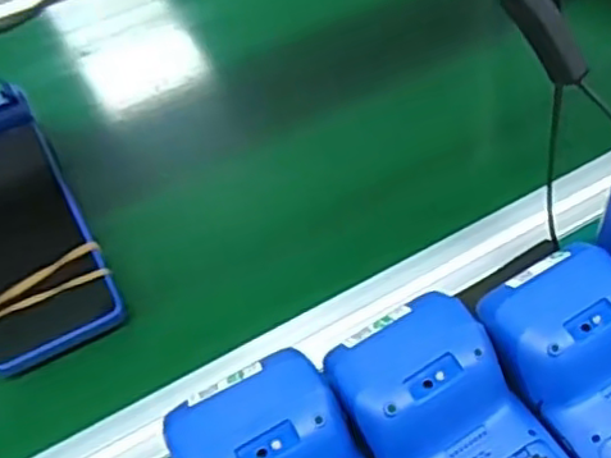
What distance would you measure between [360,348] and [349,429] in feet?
0.137

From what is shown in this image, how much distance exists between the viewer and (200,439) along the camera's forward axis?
39.1 centimetres

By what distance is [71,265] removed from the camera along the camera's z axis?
522 mm

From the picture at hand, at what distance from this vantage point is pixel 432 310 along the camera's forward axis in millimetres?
414

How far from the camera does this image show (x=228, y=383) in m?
0.409

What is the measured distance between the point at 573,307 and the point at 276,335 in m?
0.195

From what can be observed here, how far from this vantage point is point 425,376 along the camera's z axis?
1.275ft

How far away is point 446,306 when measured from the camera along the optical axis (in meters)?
0.416

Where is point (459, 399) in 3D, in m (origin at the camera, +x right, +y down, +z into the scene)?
(0.082, 0.089, 0.398)

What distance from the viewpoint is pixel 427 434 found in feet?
1.282

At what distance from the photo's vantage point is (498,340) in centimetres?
40.7

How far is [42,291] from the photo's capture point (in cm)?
51.6

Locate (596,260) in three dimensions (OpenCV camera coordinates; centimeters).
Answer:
(16.3, 1.7, 41.5)

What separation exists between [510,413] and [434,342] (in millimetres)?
55

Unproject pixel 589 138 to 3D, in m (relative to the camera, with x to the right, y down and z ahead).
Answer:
(0.272, -0.086, 0.715)
